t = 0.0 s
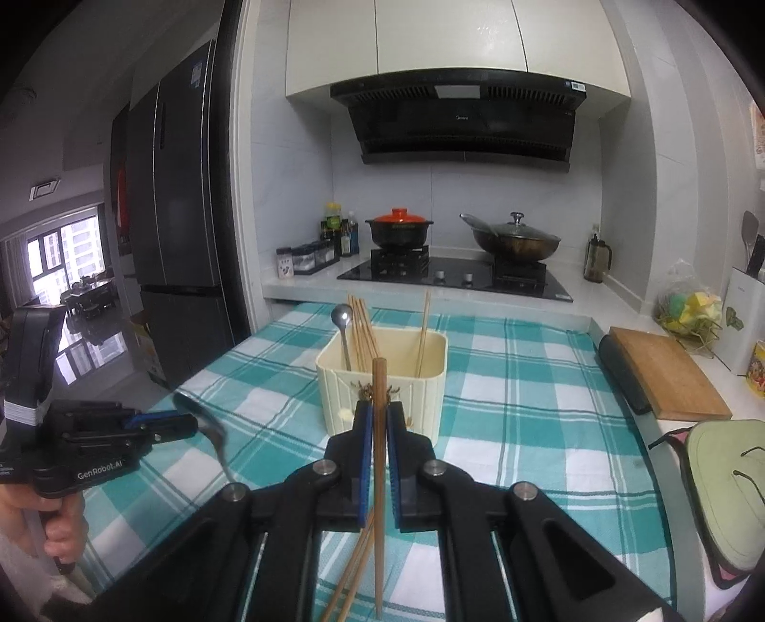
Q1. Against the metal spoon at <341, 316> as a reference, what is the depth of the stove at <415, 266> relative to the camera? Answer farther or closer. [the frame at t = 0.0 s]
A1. farther

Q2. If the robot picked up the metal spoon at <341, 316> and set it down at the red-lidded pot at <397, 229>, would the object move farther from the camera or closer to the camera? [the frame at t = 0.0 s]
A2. farther

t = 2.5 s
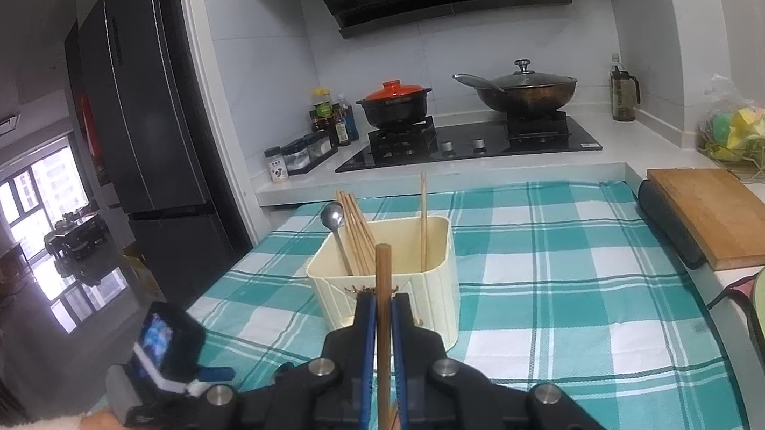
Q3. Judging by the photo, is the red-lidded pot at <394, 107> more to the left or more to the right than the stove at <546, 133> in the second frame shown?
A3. left

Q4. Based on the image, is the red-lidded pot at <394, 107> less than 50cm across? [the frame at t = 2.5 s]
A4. yes

